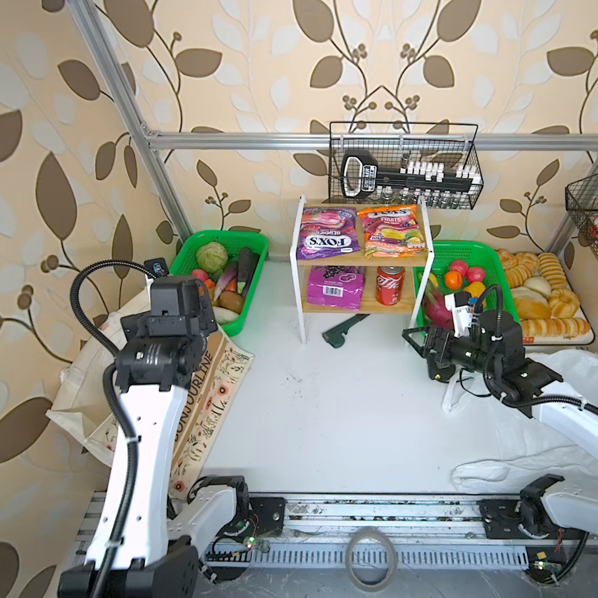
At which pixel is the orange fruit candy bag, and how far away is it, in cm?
(388, 234), 77.0 cm
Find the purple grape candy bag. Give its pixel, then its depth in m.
(337, 286), 0.855 m
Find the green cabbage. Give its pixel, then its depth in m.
(212, 257), 1.122 m
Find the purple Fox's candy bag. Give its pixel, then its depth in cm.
(320, 235), 77.8 cm
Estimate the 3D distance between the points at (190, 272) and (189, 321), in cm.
68.3
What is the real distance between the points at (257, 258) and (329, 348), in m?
0.355
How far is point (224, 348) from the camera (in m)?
0.926
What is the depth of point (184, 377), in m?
0.463
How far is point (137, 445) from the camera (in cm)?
40.1
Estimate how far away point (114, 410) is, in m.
0.407
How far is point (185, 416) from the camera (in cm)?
77.5
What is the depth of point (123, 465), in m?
0.393
